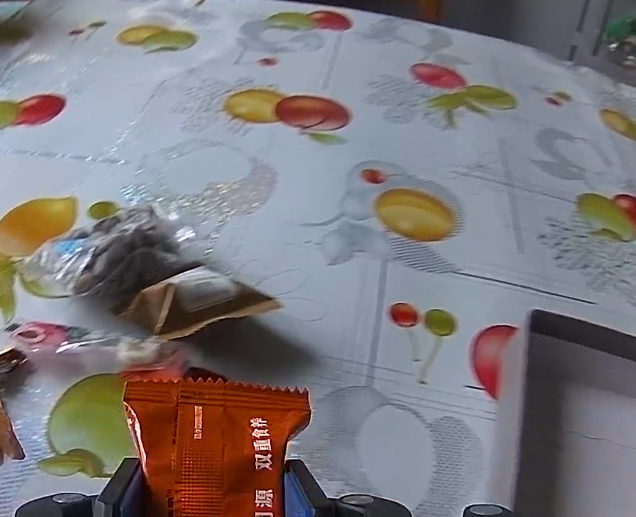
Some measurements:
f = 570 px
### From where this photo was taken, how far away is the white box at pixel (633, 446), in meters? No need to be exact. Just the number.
0.26

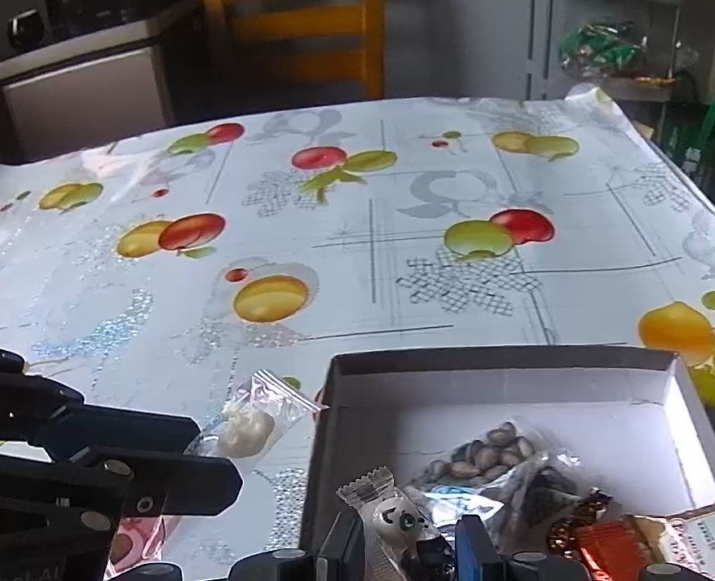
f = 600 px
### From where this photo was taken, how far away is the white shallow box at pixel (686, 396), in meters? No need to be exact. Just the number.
0.28

